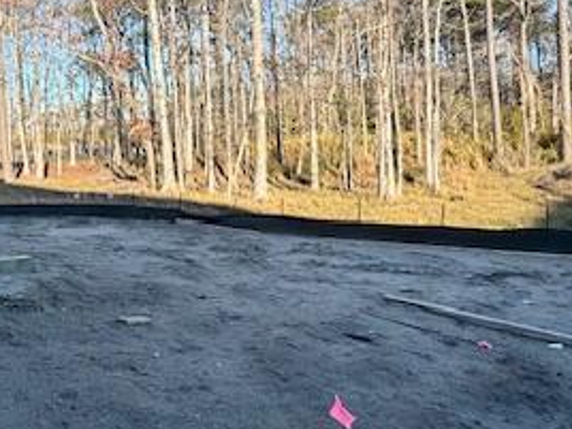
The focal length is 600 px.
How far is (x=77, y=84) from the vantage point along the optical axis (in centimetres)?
2001

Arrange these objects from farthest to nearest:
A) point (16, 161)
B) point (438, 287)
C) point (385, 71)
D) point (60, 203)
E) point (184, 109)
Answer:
point (16, 161)
point (184, 109)
point (385, 71)
point (60, 203)
point (438, 287)

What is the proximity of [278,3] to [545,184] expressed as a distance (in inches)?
313

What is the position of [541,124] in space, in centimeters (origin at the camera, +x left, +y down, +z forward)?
(-719, -282, 1977)

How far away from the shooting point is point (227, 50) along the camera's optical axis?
1579cm

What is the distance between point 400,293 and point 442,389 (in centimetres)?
197

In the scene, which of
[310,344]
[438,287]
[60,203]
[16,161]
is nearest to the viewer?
[310,344]

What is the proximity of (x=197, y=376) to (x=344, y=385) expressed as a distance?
0.75 m

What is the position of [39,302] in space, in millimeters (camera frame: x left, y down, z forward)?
(1840, 654, 4293)

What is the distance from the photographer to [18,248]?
240 inches

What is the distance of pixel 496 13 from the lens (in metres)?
22.1

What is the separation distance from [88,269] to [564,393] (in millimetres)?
3704

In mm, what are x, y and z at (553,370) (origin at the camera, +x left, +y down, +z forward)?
(-1398, 817, 3901)

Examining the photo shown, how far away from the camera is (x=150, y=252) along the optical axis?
21.6ft

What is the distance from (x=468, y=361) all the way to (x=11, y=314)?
113 inches

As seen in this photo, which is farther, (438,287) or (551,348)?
(438,287)

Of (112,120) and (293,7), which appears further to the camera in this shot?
(112,120)

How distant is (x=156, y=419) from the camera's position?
2.73m

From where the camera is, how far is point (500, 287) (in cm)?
587

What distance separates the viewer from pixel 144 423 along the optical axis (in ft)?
8.80

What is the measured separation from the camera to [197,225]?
890cm

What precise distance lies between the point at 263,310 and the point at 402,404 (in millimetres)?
1581

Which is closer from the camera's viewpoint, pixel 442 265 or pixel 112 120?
pixel 442 265
